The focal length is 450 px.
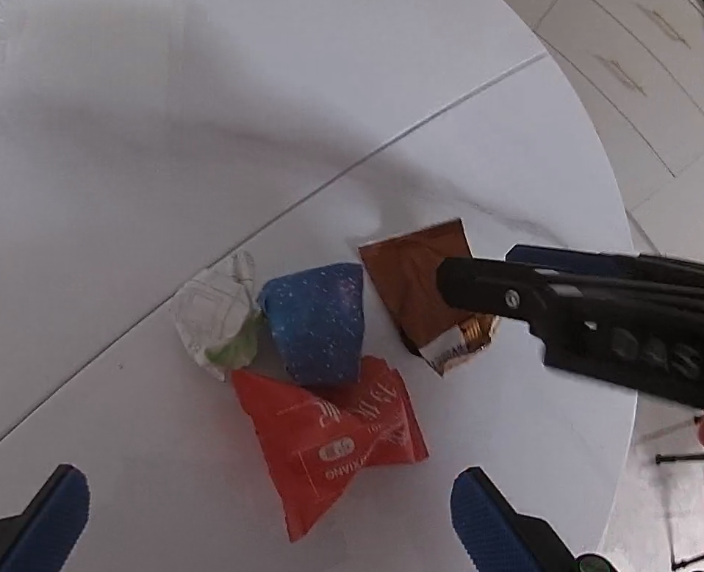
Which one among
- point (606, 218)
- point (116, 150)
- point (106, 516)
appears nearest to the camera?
point (106, 516)

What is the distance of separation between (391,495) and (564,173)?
0.860ft

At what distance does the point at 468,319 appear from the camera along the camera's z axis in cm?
18.9

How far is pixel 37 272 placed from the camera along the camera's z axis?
0.151 m

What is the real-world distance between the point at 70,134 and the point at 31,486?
166mm

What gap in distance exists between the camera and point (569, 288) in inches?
4.25

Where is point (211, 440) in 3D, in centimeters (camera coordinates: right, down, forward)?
(-4.9, 5.5, 14.9)

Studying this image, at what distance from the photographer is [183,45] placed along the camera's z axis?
0.238 meters

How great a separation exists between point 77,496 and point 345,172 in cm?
18.8

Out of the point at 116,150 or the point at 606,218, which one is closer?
the point at 116,150

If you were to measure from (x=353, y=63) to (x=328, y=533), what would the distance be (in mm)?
270

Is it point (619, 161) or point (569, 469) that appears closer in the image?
point (569, 469)

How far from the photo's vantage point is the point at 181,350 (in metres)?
0.159

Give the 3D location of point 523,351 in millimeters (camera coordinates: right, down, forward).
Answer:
(88, 30, 217)

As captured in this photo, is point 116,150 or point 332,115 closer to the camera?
point 116,150

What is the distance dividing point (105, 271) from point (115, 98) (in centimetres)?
10.8

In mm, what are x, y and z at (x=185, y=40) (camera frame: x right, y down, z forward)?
(-94, -158, 241)

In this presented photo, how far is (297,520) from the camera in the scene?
0.428 feet

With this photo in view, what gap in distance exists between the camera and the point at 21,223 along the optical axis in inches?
6.20

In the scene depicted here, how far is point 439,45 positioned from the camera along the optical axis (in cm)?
33.0

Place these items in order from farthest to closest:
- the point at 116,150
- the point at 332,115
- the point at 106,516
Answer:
the point at 332,115, the point at 116,150, the point at 106,516

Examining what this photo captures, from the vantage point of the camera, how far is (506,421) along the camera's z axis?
197 millimetres

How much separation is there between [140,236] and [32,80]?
0.450 feet
